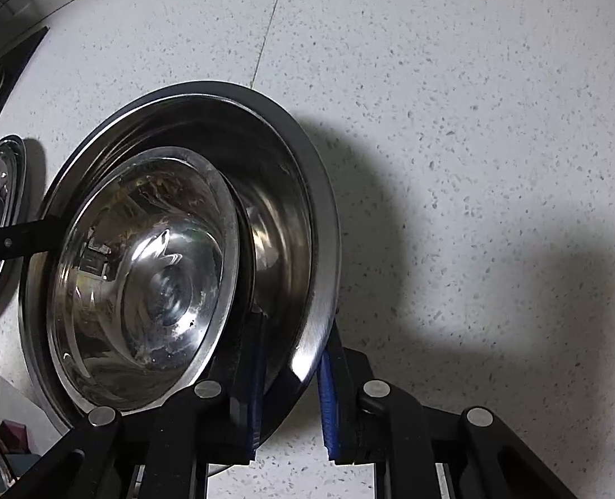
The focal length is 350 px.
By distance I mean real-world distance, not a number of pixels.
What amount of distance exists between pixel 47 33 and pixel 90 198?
478 millimetres

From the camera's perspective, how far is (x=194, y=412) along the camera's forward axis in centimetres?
7.0

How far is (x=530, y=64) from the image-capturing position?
16.3 cm

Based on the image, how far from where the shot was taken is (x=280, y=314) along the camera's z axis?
0.14m

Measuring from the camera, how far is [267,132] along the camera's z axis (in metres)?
0.13

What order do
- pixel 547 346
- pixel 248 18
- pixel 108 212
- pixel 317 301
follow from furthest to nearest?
pixel 248 18 → pixel 108 212 → pixel 547 346 → pixel 317 301

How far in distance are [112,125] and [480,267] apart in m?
0.20

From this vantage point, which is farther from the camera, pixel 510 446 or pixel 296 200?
pixel 296 200

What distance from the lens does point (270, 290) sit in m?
0.14

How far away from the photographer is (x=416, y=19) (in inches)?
7.43

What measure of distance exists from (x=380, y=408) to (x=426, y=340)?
77mm

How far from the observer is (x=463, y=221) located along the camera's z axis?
0.15 m

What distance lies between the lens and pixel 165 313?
155mm

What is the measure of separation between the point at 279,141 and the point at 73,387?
142 millimetres

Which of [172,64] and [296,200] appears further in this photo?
[172,64]

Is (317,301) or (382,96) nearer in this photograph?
(317,301)

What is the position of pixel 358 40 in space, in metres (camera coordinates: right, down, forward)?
(0.035, -0.134, 0.193)

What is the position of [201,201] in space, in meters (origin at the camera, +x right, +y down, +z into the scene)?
(-0.048, -0.022, 0.150)

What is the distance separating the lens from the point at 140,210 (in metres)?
0.16

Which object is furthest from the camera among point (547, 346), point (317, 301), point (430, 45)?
point (430, 45)

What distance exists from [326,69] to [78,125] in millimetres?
217

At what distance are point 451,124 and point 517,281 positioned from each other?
0.288 feet

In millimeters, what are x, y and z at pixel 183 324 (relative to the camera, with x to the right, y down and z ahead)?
(-57, 36, 151)
